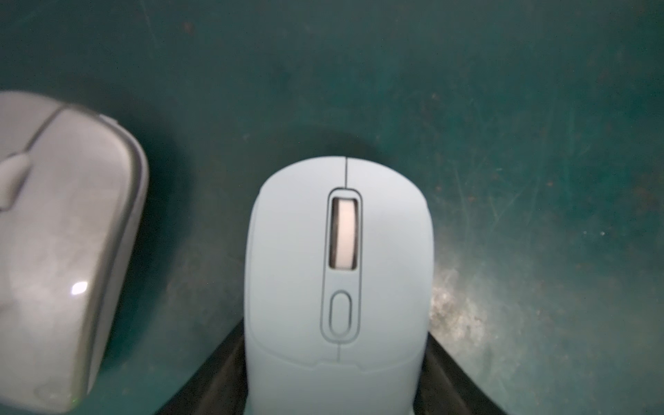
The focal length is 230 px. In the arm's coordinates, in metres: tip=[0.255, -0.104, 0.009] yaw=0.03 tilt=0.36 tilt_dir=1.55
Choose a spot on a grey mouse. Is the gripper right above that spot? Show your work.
Grey mouse: at (61, 251)
Where the gripper would land: (328, 332)
Error right in the picture: about -0.080 m
Error up in the picture: about 0.039 m
Picture right, in the arm's axes = (cos(yaw), sin(yaw)) = (cos(0.03), sin(0.03)) = (1.000, 0.030)
Picture up, in the arm's axes = (-sin(yaw), cos(yaw)) = (-0.030, 1.000)
Move = error right * picture right + error up * picture up = -0.080 * (1.000, 0.030) + 0.039 * (-0.030, 1.000) = (-0.081, 0.037) m
Goal = tip + move = (0.255, -0.104) + (-0.081, 0.037) = (0.174, -0.067) m
Length of the move = sqrt((-0.081)^2 + 0.037^2) = 0.089 m
Lined up (within 0.02 m)? 0.089 >= 0.02, so no
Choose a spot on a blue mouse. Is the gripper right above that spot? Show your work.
Blue mouse: at (340, 251)
Where the gripper would land: (328, 332)
Error right in the picture: about 0.003 m
Error up in the picture: about 0.040 m
Picture right, in the arm's axes = (cos(yaw), sin(yaw)) = (cos(0.03), sin(0.03)) = (1.000, 0.030)
Picture up, in the arm's axes = (-sin(yaw), cos(yaw)) = (-0.030, 1.000)
Move = error right * picture right + error up * picture up = 0.003 * (1.000, 0.030) + 0.040 * (-0.030, 1.000) = (0.002, 0.040) m
Goal = tip + move = (0.255, -0.104) + (0.002, 0.040) = (0.257, -0.064) m
Length of the move = sqrt(0.002^2 + 0.040^2) = 0.040 m
Lined up (within 0.02 m)? 0.040 >= 0.02, so no
